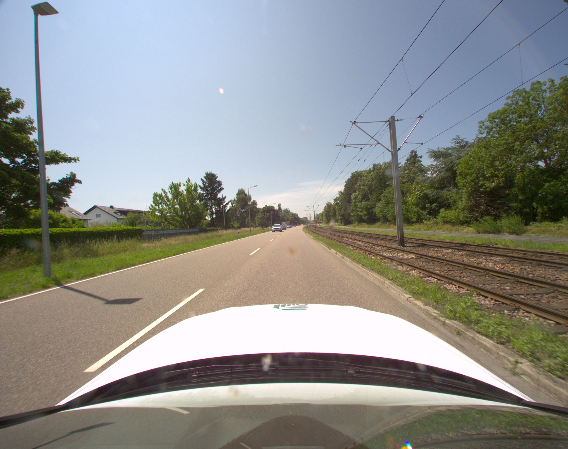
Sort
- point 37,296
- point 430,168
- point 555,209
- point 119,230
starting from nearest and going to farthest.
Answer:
point 37,296 → point 555,209 → point 119,230 → point 430,168

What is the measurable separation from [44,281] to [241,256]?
6369 millimetres

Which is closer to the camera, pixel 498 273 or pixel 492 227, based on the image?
pixel 498 273

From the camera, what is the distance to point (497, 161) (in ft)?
59.0

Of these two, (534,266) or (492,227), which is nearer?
(534,266)

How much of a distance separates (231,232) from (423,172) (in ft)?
121

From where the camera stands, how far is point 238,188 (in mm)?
73773

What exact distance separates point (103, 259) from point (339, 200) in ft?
225

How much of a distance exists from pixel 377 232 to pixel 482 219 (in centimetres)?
912

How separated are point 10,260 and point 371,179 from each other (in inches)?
1889

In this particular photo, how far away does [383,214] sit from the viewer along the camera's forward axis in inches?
1508

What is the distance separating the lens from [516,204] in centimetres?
1631

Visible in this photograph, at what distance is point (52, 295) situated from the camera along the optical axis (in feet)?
16.7

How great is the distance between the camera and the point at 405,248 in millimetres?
11310

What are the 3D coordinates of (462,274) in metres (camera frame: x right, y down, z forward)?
(4.72, 1.36, 5.75)

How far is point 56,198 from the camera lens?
38.9 feet

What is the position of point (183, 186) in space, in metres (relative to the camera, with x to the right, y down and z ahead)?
(-19.59, -6.87, 39.89)

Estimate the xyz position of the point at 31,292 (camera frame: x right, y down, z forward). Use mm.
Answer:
(-6537, 1739, 5406)

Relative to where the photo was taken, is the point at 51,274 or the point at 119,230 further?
the point at 119,230

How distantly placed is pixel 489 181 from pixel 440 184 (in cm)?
1067

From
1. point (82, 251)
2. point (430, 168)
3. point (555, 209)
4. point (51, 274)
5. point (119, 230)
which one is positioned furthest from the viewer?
point (430, 168)

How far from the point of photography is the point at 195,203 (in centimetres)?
3923

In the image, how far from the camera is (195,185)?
135 feet
